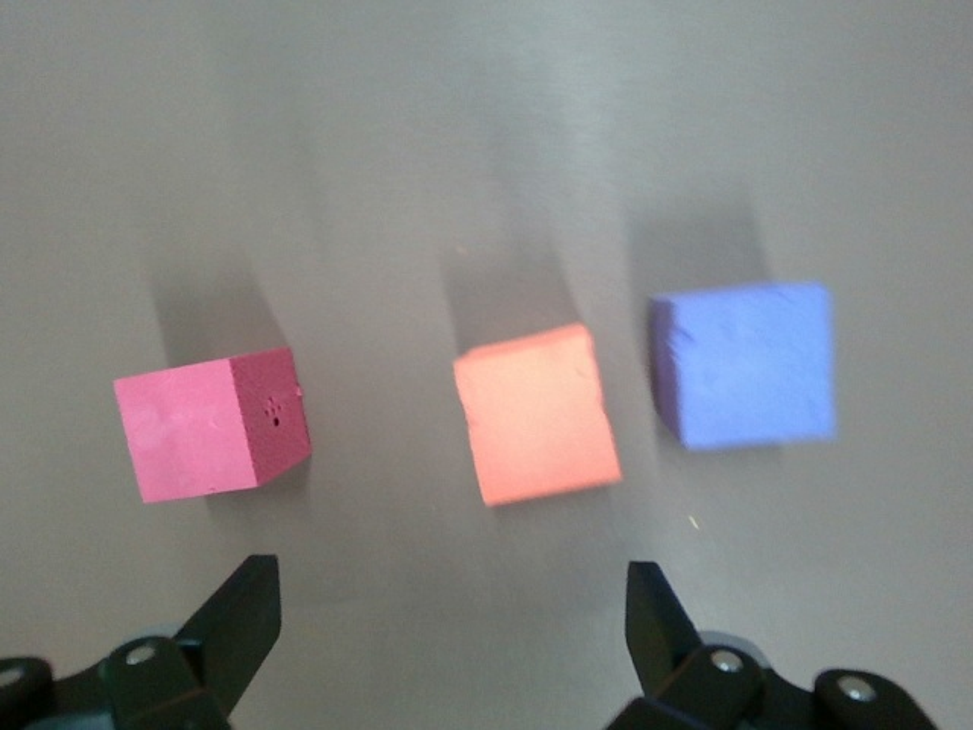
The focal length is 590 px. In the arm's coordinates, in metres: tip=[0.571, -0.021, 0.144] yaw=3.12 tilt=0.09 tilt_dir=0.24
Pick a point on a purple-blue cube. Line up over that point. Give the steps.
Purple-blue cube: pixel (741, 353)
Where the gripper would land: (486, 491)
Error right in the image ≈ 0.104 m
Error up in the image ≈ 0.058 m
Image right, in the arm's axes = (cos(yaw), sin(yaw)) = (cos(3.12), sin(3.12)) = (-1.000, 0.022)
Image up, in the arm's axes = (-sin(yaw), cos(yaw)) = (-0.022, -1.000)
Move = error right · image right + error up · image up = 0.104 · (-1.000, 0.022) + 0.058 · (-0.022, -1.000) = (-0.105, -0.056) m
New position = tip + move = (0.571, -0.021) + (-0.105, -0.056) = (0.466, -0.077) m
Distance to move = √((-0.105)² + (-0.056)²) = 0.119 m
Lined up already (within 0.02 m)? 0.119 ≥ 0.02, so no
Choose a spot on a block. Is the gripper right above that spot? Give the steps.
Block: pixel (215, 426)
Where the gripper would land: (486, 491)
Error right in the image ≈ -0.123 m
Error up in the image ≈ 0.028 m
Image right, in the arm's axes = (cos(yaw), sin(yaw)) = (cos(3.12), sin(3.12)) = (-1.000, 0.022)
Image up, in the arm's axes = (-sin(yaw), cos(yaw)) = (-0.022, -1.000)
Move = error right · image right + error up · image up = -0.123 · (-1.000, 0.022) + 0.028 · (-0.022, -1.000) = (0.122, -0.031) m
New position = tip + move = (0.571, -0.021) + (0.122, -0.031) = (0.693, -0.052) m
Distance to move = √(0.122² + (-0.031)²) = 0.126 m
Lined up (within 0.02 m)? 0.126 ≥ 0.02, so no
